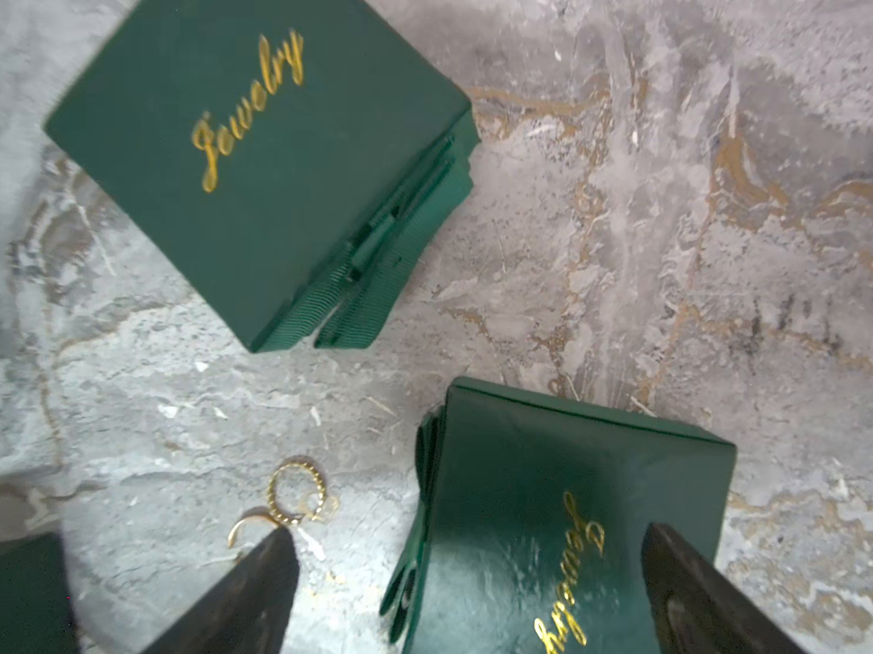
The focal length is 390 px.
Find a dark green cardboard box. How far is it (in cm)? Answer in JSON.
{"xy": [258, 117], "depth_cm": 10.7}
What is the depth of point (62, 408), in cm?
14.6
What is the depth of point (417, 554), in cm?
12.0
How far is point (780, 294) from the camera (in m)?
0.134
